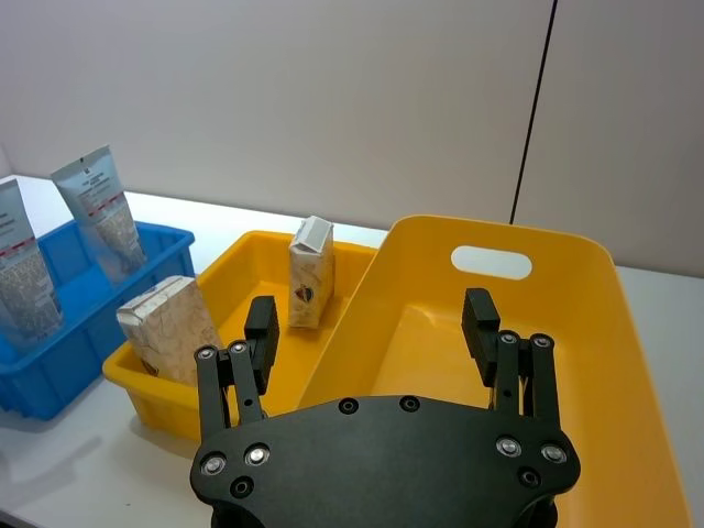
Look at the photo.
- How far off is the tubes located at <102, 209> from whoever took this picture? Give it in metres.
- Approximately 0.423 metres
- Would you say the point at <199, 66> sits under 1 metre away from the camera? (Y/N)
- Y
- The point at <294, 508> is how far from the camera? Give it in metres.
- Approximately 0.100 metres
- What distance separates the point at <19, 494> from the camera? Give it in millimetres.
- Approximately 326 millimetres
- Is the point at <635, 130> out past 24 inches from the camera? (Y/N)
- N
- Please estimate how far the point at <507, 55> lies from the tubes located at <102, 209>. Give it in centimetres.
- Approximately 43.4 centimetres
